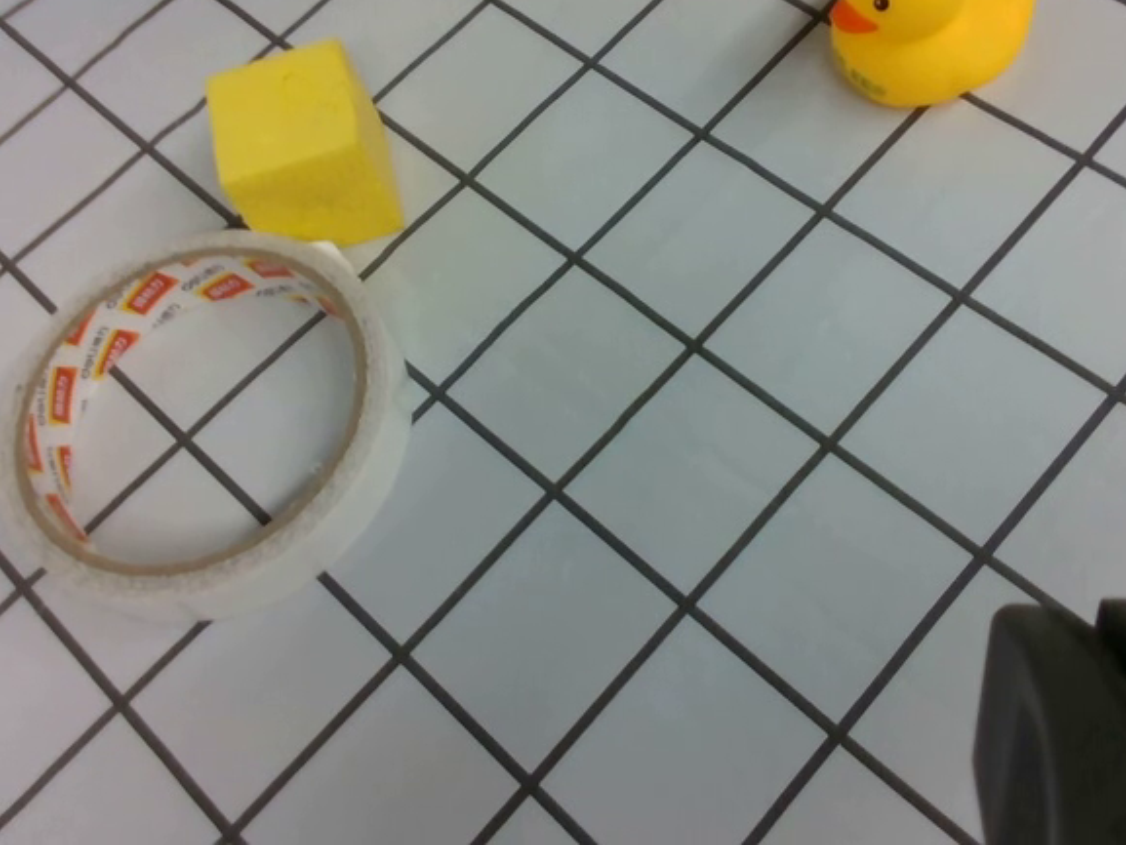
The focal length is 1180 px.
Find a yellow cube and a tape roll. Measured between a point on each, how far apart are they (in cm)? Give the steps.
Yellow cube: pixel (303, 160), depth ≈ 27.0 cm
Tape roll: pixel (221, 268), depth ≈ 28.5 cm
Difference in the image plane ≈ 3.3 cm
Depth difference = 28.5 - 27.0 = 1.5 cm
Total distance = √(difference in the image plane² + depth difference²) = √(3.3² + 1.5²) = 3.6 cm
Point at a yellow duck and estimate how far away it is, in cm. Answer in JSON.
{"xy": [931, 10], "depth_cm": 26.9}
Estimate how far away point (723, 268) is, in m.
0.282
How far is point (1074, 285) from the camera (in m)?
0.267
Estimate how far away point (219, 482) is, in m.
0.274
